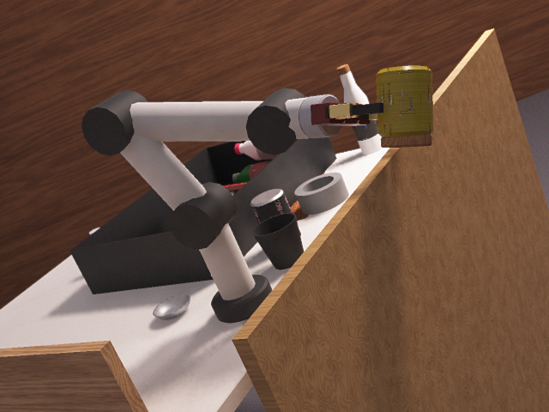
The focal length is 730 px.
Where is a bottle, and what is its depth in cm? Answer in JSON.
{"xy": [355, 95], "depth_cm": 182.6}
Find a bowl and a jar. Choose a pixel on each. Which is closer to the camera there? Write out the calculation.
Bowl: pixel (172, 306), depth ≈ 144.3 cm
Jar: pixel (405, 106), depth ≈ 101.4 cm
Compare the depths: 101.4 < 144.3
Answer: jar
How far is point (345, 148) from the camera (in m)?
4.230
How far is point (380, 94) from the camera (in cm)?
103.7
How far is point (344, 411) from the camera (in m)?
0.881
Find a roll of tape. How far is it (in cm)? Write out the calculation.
Pixel: (323, 195)
Opposite edges: (298, 202), (345, 184)
Apparent span = sqrt((345 - 298)^2 + (202 - 184)^2) = 50 px
Real span ≈ 11.3 cm
Distance from the camera = focal length * real span / apparent span = 730 * 11.3 / 50 = 165.0 cm
